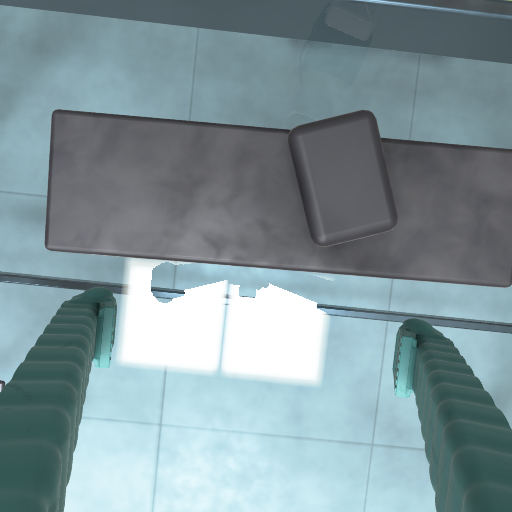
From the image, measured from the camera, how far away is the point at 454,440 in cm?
12.9

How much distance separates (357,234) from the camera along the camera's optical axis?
1.215ft

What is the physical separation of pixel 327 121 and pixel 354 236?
4.01 inches

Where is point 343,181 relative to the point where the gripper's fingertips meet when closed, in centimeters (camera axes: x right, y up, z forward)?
(7.6, 12.0, 6.7)

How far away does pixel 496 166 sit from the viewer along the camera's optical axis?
390 mm

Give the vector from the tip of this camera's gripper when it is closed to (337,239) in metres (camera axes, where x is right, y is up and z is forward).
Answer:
(0.071, 0.070, 0.072)

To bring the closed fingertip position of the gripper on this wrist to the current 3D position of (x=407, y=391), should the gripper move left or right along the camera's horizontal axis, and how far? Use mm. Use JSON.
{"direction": "right", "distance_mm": 92}

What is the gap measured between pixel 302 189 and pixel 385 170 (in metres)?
0.07

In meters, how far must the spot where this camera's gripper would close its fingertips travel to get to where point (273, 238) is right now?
0.12

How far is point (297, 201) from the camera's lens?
1.276 ft

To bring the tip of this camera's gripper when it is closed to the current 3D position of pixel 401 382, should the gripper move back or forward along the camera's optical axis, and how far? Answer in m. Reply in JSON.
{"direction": "back", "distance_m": 0.040}

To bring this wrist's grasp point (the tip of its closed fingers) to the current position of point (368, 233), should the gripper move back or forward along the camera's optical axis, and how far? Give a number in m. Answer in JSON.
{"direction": "forward", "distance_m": 0.074}

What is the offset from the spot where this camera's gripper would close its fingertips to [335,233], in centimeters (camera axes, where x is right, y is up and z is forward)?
(6.9, 7.6, 7.0)

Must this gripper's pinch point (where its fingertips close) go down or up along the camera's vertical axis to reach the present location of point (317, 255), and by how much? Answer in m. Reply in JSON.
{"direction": "up", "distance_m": 0.057}

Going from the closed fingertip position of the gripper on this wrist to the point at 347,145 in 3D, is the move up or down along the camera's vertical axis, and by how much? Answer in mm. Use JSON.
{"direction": "up", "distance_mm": 151}

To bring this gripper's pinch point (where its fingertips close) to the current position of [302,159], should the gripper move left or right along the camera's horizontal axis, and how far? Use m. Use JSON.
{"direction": "right", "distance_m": 0.040}

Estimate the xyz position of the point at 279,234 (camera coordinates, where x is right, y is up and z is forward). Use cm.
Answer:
(2.2, 2.0, 39.0)

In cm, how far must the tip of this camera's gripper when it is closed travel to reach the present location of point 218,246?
11.8

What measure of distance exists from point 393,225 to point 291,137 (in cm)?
11.7

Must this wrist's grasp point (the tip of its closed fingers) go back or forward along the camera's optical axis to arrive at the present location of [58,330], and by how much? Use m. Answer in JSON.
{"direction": "back", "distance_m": 0.098}
